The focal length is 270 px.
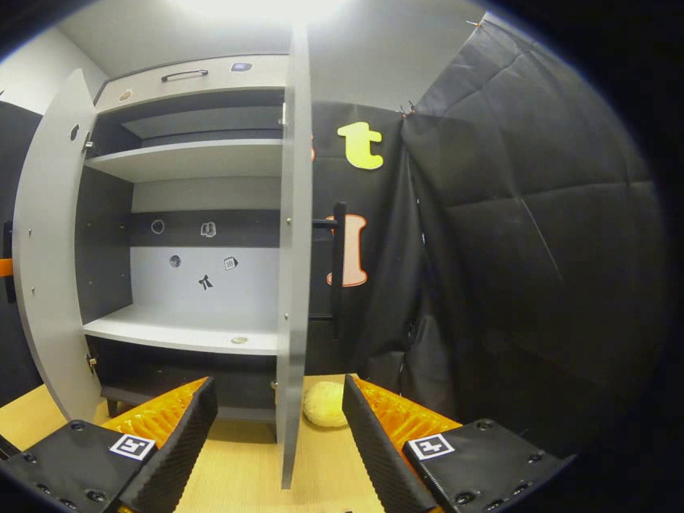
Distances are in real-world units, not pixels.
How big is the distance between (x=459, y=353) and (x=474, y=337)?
11.0 centimetres

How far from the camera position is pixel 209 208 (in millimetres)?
614

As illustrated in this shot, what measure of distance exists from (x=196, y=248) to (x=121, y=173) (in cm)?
31.1

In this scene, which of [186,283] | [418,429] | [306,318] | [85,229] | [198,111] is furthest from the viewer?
[186,283]

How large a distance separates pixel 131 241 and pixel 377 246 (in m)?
0.850

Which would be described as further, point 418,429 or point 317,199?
point 317,199

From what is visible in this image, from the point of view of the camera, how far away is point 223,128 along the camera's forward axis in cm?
57.5

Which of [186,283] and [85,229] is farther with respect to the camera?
[186,283]

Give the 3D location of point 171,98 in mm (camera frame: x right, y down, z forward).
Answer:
(-310, -378, 346)

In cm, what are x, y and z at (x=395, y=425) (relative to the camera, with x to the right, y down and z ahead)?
(2.8, 7.9, 8.7)

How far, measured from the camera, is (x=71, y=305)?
11.14 inches

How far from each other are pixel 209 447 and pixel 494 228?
2.907ft

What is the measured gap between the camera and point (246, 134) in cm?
61.3

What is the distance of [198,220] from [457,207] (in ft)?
2.399

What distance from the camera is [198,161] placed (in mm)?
448

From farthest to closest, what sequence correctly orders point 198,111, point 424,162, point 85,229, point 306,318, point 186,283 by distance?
point 424,162, point 186,283, point 198,111, point 85,229, point 306,318

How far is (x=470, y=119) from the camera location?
547 millimetres

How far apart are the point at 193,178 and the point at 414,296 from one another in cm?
88.7

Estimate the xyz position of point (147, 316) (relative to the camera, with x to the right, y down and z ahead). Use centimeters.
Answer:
(-46.8, 16.4, 48.9)

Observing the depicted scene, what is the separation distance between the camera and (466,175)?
63.7 cm

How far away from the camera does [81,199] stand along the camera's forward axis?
315mm

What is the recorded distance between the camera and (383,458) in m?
0.066

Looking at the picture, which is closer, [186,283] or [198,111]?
[198,111]
